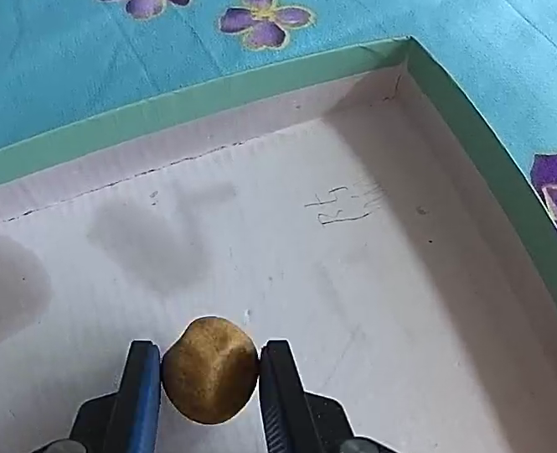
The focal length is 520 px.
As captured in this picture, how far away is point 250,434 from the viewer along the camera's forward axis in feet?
0.450

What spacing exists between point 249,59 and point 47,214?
10.4cm

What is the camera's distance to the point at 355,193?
177 millimetres

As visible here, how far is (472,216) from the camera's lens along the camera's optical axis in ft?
0.565

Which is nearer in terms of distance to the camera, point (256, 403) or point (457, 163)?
point (256, 403)

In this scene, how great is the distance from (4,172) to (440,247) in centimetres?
14.8

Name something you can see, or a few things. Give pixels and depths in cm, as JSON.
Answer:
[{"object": "small tan fruit", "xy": [211, 380], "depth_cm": 11.7}, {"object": "tray", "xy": [56, 143], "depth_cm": 15.2}]

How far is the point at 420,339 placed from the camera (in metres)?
0.153

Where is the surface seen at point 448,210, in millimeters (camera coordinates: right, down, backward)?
(60, -5, -175)

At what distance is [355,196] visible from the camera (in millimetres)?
176

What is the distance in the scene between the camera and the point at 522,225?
0.153m

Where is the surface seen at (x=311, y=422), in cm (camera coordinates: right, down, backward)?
(0.7, 3.5, -8.7)

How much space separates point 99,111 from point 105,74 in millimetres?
22

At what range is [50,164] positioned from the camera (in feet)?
0.515

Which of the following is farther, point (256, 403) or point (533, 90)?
point (533, 90)

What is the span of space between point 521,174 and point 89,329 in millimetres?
144

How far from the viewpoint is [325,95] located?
18.3cm

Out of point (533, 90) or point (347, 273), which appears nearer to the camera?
point (347, 273)
